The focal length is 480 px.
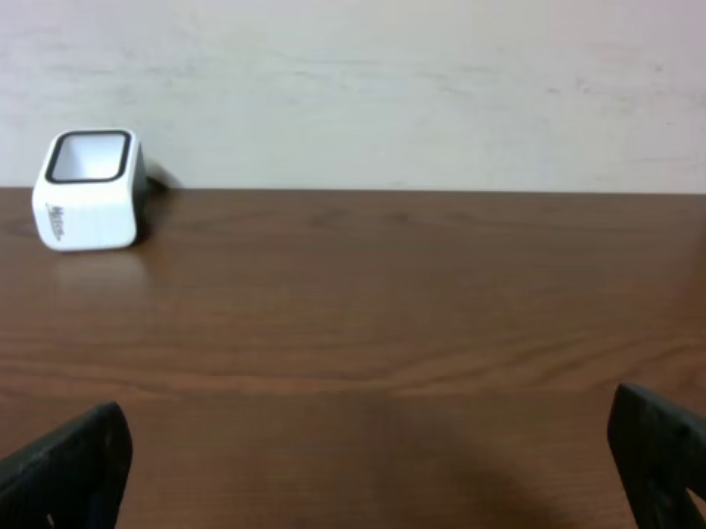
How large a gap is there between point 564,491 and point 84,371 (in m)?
0.316

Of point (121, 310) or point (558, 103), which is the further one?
point (558, 103)

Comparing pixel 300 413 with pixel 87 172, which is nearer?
pixel 300 413

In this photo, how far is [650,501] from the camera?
0.083 m

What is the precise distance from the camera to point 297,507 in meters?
0.252

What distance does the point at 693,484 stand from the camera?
7.2 centimetres

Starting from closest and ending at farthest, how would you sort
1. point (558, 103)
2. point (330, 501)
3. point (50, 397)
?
point (330, 501) < point (50, 397) < point (558, 103)

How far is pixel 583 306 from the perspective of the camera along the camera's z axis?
0.416m

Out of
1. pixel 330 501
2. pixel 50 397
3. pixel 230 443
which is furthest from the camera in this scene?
pixel 50 397

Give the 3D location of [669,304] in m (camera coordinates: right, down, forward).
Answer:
(0.283, 0.036, 0.421)

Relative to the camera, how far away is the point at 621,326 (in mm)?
392

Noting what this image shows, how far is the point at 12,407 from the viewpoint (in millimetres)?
301

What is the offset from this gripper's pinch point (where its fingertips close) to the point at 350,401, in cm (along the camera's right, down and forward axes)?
(-0.2, 5.6, 22.1)

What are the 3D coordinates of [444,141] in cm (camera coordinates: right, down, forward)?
(11.4, -15.2, 58.7)

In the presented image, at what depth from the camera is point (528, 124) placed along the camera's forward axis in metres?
0.579

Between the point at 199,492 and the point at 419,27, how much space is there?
0.490m

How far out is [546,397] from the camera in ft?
1.062

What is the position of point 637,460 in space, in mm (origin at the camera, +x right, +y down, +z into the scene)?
(52, 36, 86)

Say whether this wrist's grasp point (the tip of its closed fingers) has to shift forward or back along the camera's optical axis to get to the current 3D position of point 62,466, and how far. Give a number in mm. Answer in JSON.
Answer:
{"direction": "back", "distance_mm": 19}

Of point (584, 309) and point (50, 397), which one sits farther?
point (584, 309)

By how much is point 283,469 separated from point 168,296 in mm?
204

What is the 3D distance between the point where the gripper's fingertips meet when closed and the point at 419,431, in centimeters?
21.7

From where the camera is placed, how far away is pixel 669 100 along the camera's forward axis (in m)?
0.572

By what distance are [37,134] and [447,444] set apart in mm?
576

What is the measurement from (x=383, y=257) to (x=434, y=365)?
0.505ft

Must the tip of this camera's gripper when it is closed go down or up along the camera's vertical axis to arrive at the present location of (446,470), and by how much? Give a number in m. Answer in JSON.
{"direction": "down", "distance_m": 0.084}
